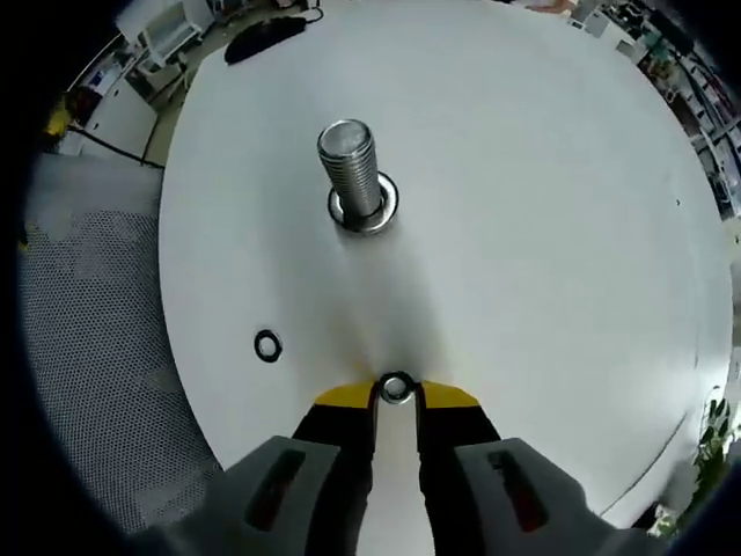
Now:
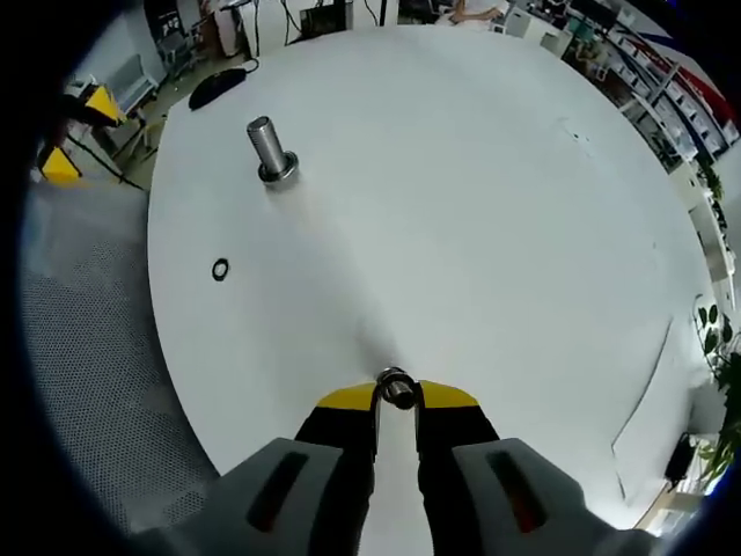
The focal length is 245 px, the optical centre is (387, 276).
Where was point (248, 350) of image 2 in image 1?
hidden
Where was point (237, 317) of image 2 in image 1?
[295, 417]
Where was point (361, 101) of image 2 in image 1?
[482, 100]
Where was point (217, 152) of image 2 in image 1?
[256, 135]
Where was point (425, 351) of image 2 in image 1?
hidden
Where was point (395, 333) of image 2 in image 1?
hidden
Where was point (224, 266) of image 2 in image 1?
[271, 345]
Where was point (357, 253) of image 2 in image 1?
[468, 369]
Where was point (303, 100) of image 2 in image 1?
[395, 74]
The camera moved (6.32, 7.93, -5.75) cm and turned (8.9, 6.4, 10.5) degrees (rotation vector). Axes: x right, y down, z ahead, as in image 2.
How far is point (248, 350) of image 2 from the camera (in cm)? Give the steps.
Same point in image 1: hidden, so can't triangulate
Depth ≈ 15.1 cm
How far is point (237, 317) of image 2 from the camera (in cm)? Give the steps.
Same point in image 1: (295, 417)
Lens distortion: too large to triangulate
Depth ≈ 15.8 cm
